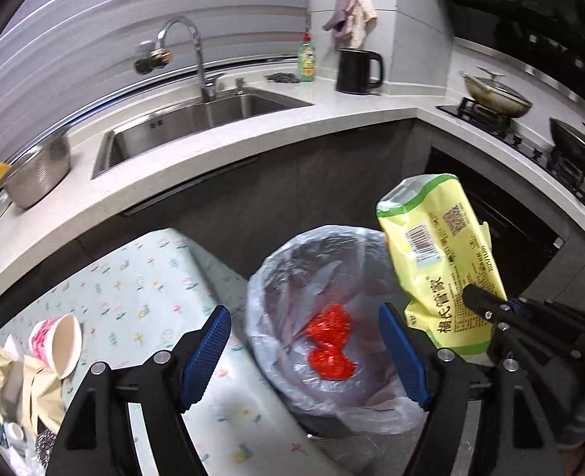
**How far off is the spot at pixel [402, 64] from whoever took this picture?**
That's 27.6 inches.

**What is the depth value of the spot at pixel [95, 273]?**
About 11.4 inches.

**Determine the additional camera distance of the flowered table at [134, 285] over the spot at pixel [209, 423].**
That's about 4.3 inches.

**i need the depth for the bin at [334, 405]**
Looks like 7.1 inches.

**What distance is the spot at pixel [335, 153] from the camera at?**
24.2 inches or so.

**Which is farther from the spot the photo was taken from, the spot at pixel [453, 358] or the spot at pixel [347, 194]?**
It's the spot at pixel [347, 194].

